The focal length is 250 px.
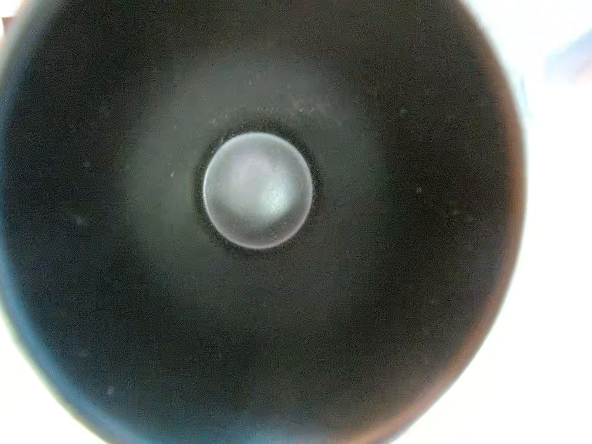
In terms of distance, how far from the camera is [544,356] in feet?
0.701

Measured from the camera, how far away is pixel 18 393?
129 millimetres

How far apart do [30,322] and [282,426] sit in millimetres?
61

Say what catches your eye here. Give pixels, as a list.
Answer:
- black mug [258,189]

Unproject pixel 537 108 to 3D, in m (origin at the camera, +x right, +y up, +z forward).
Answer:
(0.199, 0.089, 0.229)

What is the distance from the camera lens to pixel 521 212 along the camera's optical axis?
66mm

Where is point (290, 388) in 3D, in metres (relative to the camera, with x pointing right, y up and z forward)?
(-0.002, -0.045, 0.073)

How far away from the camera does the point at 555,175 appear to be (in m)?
0.231

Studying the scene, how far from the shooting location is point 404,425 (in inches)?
2.26

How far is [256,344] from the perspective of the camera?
0.291 ft

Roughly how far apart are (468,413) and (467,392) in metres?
0.013

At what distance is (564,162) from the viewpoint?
0.771 feet

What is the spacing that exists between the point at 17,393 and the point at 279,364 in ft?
0.554

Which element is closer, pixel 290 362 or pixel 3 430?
pixel 290 362

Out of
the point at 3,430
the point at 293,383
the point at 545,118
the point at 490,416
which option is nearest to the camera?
the point at 293,383

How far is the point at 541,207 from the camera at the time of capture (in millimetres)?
225

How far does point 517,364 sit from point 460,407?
57 millimetres

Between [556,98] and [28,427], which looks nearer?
[28,427]
